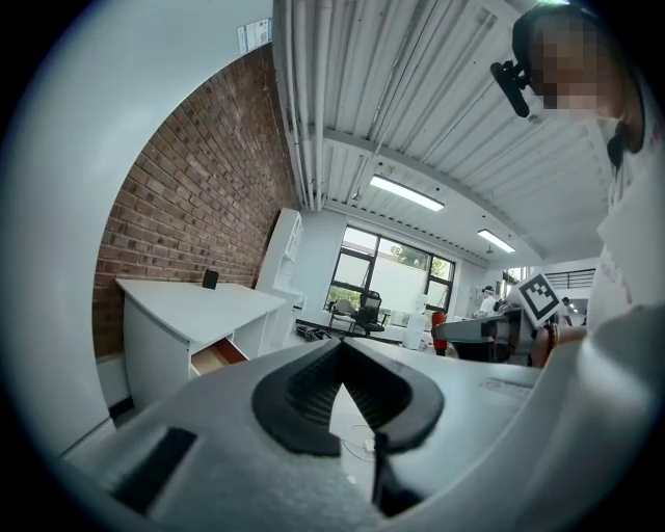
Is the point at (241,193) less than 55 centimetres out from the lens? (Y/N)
N

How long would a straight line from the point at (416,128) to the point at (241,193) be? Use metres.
I get 2.057 metres.

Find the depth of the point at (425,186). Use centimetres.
About 225.4 centimetres.

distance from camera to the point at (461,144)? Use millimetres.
1317 millimetres or so.

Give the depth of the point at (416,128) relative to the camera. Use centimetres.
It's 137.8 centimetres away.

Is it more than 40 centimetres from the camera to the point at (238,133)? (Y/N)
Y

